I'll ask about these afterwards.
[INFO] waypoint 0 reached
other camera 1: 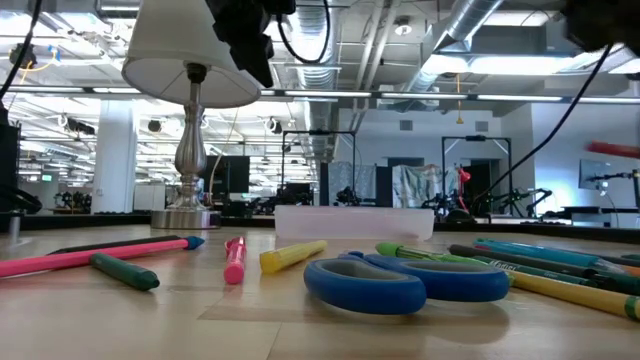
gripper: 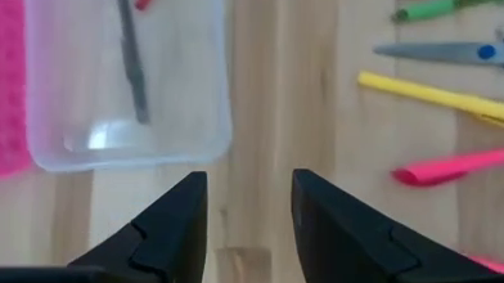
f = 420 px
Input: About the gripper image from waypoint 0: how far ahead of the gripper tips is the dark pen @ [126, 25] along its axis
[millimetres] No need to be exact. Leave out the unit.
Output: 222
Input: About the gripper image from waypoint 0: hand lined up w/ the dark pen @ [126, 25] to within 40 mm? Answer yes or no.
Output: no
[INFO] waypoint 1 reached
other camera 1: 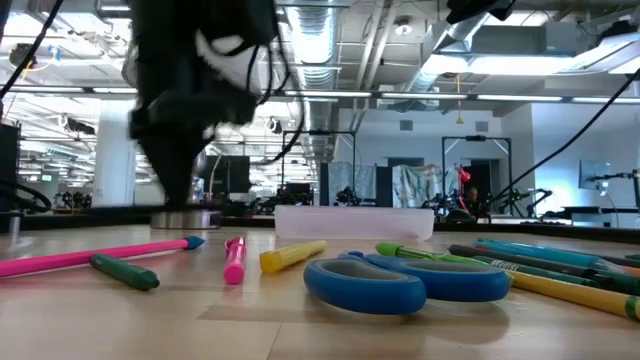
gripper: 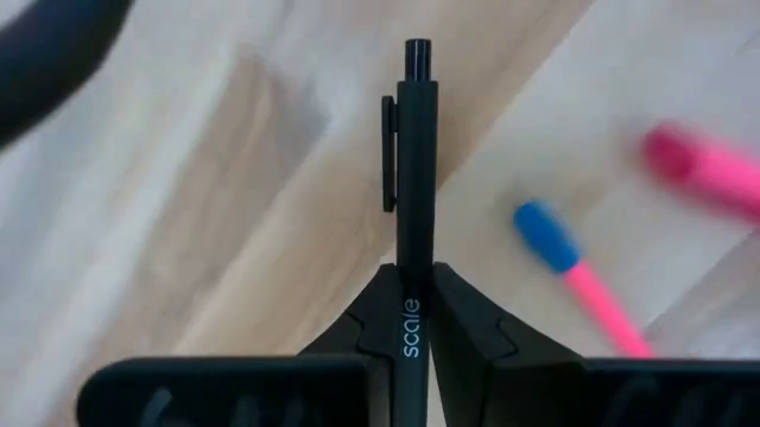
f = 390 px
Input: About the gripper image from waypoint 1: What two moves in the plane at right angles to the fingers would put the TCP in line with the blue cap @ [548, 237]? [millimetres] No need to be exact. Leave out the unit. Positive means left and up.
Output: (-44, 6)
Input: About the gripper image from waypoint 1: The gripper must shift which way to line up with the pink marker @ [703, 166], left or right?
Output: right
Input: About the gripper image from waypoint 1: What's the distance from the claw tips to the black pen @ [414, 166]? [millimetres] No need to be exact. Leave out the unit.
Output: 35
